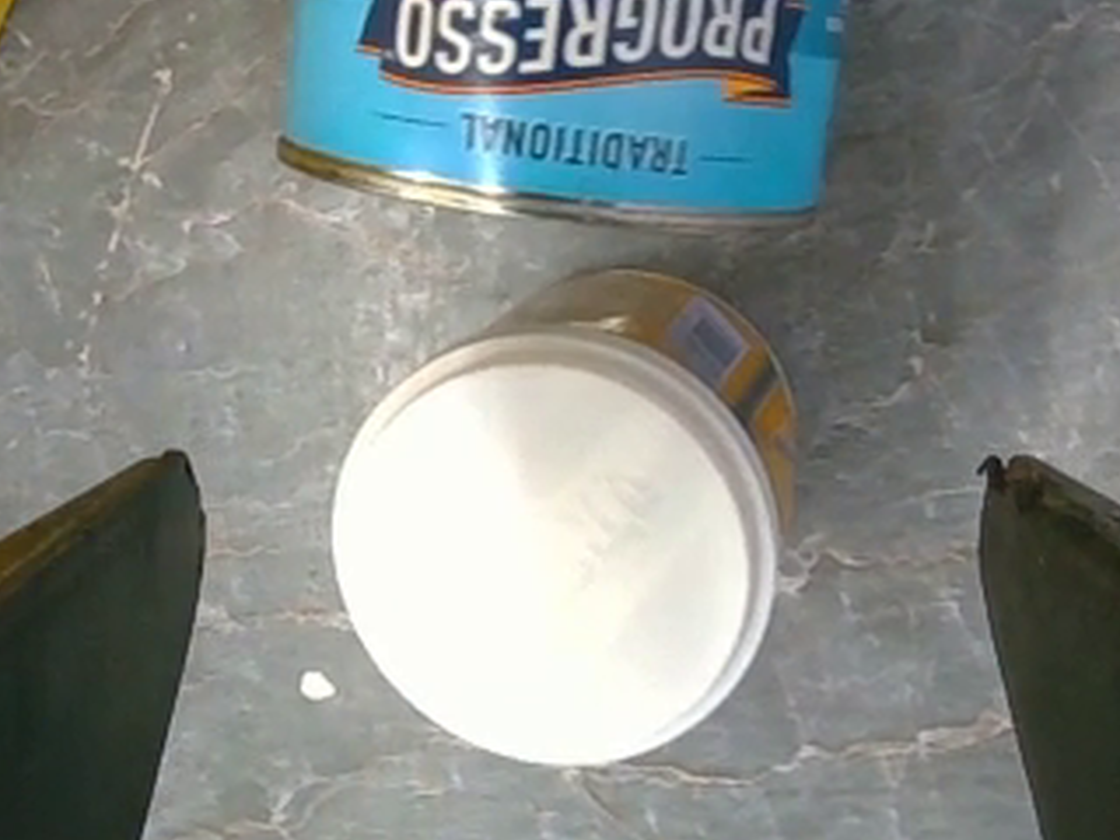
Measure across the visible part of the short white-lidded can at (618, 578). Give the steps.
Real span ≈ 6.3 cm
Edges: (470, 342), (704, 716)
Span in the image = √((704 - 470)² + (716 - 342)²) = 441 px
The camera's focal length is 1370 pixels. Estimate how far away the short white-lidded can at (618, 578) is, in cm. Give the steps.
Distance = focal length · real span / span in the image = 1370 · 6.3 / 441 = 19.6 cm
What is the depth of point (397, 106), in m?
0.180
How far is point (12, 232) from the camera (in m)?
0.286
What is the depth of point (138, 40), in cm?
27.2
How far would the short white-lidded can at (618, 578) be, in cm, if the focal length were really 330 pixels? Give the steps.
Distance = focal length · real span / span in the image = 330 · 6.3 / 441 = 4.7 cm
